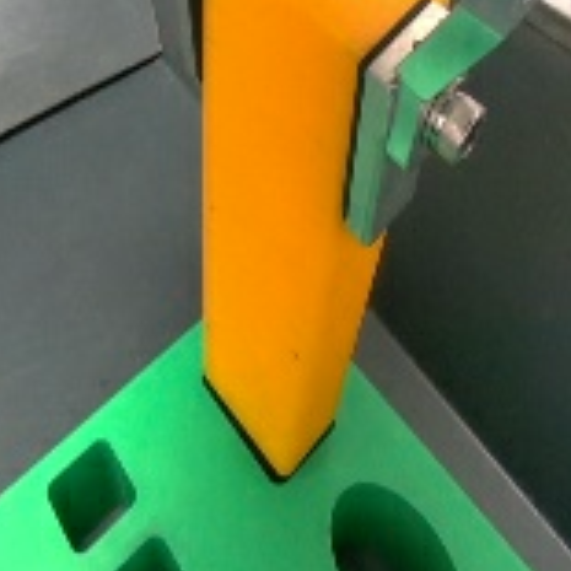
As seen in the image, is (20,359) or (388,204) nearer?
(388,204)

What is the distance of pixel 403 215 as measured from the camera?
30.6cm

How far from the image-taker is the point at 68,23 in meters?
0.41

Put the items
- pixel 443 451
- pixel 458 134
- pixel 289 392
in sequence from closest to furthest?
1. pixel 458 134
2. pixel 289 392
3. pixel 443 451

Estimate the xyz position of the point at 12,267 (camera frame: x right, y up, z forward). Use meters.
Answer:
(-0.163, 0.008, 0.337)

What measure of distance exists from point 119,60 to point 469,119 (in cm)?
37.0

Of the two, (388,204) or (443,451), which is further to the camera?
(443,451)

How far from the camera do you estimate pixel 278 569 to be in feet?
0.71

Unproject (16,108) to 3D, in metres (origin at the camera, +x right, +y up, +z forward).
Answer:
(-0.188, 0.093, 0.388)

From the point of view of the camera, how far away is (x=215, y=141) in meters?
0.16

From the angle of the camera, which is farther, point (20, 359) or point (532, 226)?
point (20, 359)

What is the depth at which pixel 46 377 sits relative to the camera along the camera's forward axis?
0.30 metres

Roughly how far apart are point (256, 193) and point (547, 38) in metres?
0.15

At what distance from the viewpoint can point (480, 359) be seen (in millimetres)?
290

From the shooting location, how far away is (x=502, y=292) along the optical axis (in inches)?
10.78

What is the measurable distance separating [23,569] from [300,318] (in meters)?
0.13

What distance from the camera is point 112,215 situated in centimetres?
36.2

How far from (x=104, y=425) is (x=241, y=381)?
0.06 m

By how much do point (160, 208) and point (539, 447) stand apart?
238 mm

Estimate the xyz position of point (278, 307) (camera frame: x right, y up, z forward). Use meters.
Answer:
(-0.002, -0.005, 0.173)

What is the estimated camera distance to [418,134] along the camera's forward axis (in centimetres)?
11.0

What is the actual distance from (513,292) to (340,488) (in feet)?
0.36

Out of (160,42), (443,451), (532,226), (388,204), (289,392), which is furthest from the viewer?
(160,42)
